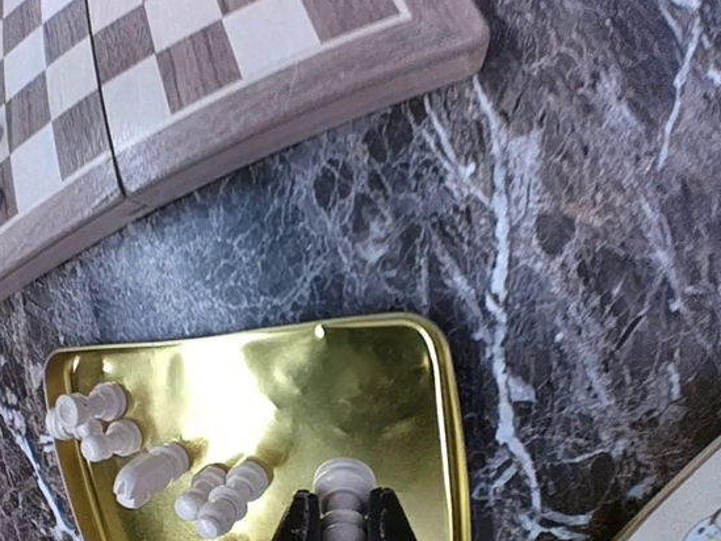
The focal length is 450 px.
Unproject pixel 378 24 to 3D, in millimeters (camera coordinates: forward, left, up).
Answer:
(140, -7, 85)

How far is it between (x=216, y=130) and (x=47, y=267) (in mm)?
109

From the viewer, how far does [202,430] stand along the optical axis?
0.543 ft

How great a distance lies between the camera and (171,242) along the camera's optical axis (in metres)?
0.173

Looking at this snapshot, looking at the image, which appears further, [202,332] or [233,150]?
[202,332]

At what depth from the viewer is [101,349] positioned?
168mm

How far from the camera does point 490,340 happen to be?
6.21 inches

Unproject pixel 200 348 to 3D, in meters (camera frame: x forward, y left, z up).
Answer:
(0.167, 0.063, -0.030)

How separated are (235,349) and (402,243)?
7.4 centimetres

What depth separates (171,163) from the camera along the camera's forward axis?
14.6 centimetres

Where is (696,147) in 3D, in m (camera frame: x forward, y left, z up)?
(0.150, -0.142, 0.052)

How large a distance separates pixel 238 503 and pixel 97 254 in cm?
12.3

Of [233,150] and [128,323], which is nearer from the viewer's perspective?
[233,150]

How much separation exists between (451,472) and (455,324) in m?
0.055

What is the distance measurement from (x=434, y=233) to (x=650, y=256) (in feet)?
0.288

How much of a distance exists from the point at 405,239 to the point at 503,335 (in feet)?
0.165

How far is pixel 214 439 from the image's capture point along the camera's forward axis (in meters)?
0.165

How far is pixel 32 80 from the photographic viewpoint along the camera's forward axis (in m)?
0.158

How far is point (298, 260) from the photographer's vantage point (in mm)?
167

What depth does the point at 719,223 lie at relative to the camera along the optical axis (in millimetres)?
148
